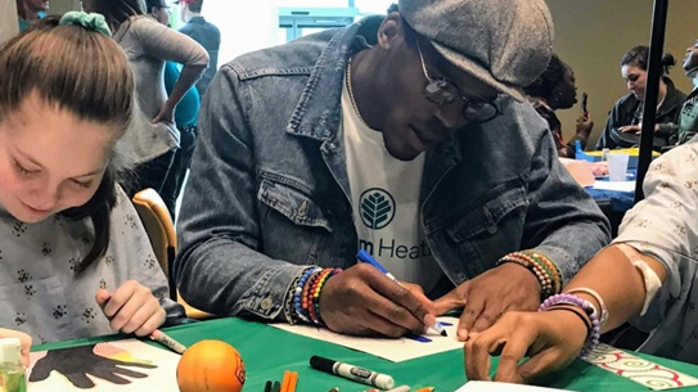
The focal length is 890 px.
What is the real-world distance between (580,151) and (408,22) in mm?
3072

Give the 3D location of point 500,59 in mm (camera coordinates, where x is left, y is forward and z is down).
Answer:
(-229, 1352, -205)

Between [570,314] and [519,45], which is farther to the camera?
[519,45]

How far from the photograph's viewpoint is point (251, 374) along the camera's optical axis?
1.07 metres

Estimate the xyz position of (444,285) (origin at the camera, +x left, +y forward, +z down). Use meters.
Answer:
(-0.18, 1.65, 0.17)

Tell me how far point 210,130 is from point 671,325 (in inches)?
32.2

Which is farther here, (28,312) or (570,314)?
(28,312)

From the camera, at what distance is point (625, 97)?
17.3 feet

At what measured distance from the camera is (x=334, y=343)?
1.20m

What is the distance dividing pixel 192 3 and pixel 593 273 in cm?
476

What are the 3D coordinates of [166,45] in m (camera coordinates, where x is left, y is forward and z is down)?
(0.75, 3.66, -0.61)

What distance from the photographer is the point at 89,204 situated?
1330 mm

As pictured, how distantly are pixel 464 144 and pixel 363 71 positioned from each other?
22 centimetres

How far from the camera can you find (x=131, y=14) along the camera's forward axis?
3716 mm

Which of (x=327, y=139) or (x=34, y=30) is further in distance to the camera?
(x=327, y=139)

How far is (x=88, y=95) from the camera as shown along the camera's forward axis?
3.93ft

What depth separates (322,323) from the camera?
1.29 metres

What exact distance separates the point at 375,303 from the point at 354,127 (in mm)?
453

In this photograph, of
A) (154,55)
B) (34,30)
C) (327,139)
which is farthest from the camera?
(154,55)

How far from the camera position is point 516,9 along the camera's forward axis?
53.8 inches

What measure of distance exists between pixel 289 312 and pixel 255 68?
19.0 inches

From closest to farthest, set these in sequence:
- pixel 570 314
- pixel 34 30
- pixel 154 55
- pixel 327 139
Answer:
pixel 570 314, pixel 34 30, pixel 327 139, pixel 154 55

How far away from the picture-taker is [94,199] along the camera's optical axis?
133 cm
